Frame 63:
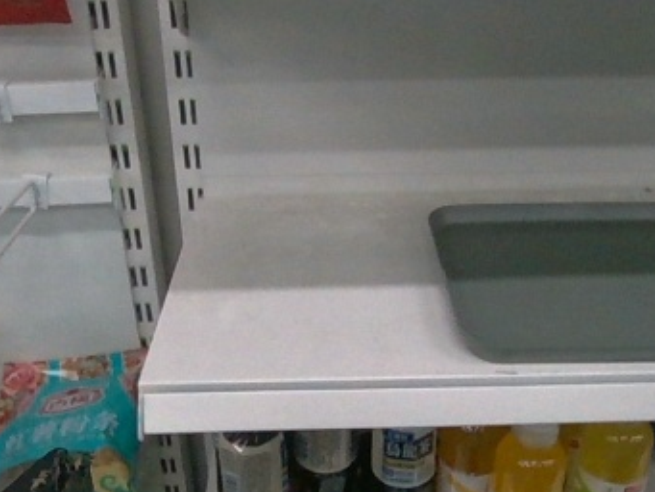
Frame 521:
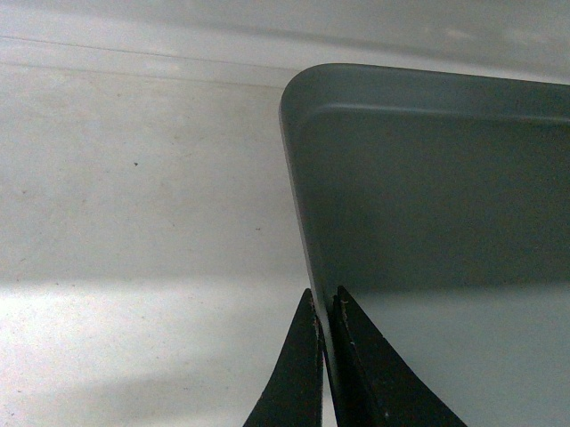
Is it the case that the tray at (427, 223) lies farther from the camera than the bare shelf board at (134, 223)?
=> no
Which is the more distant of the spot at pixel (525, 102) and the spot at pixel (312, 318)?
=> Between the spot at pixel (312, 318) and the spot at pixel (525, 102), the one that lies farther from the camera is the spot at pixel (525, 102).
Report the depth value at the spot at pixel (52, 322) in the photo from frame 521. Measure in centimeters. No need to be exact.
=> The photo places the spot at pixel (52, 322) in the photo from frame 521 at a depth of 18 centimetres.
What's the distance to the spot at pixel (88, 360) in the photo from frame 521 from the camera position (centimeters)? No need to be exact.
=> The spot at pixel (88, 360) in the photo from frame 521 lies at roughly 17 centimetres from the camera.
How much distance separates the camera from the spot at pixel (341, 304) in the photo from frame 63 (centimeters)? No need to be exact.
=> In camera coordinates, the spot at pixel (341, 304) in the photo from frame 63 has a depth of 64 centimetres.
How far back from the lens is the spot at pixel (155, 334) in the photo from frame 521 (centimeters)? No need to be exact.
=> The z-distance from the camera to the spot at pixel (155, 334) in the photo from frame 521 is 19 centimetres.
